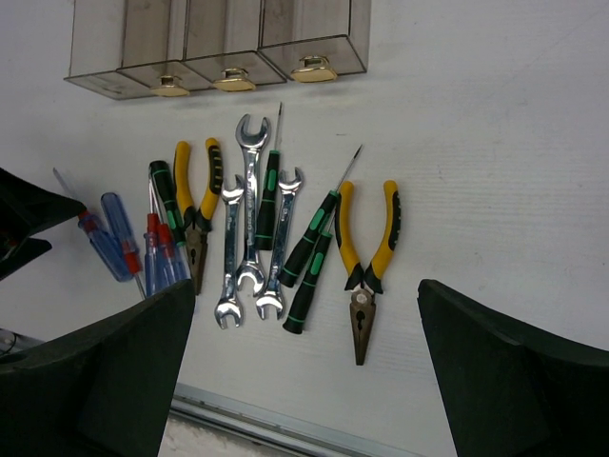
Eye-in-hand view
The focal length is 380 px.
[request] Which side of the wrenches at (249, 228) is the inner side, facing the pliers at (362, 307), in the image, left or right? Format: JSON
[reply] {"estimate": "right"}
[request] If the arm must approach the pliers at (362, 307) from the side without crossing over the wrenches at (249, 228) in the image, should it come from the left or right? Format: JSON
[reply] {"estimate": "right"}
